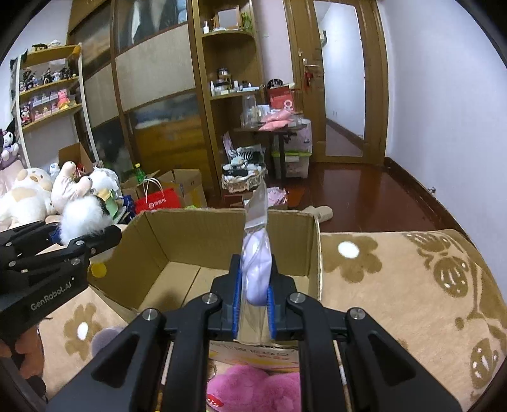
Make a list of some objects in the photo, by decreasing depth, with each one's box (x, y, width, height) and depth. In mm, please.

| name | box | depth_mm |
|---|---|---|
| clear plastic storage bin | [273, 152, 38, 27] | 1417 |
| red paper bag | [268, 86, 26, 24] | 1350 |
| wicker basket | [221, 168, 45, 25] | 1194 |
| green bottle | [135, 163, 11, 20] | 1084 |
| beige slipper | [302, 206, 31, 17] | 1013 |
| pink plastic bag | [259, 120, 31, 11] | 928 |
| pink plastic bag | [262, 109, 32, 14] | 914 |
| red paper bag | [135, 178, 46, 36] | 912 |
| open cardboard box | [88, 209, 234, 161] | 305 |

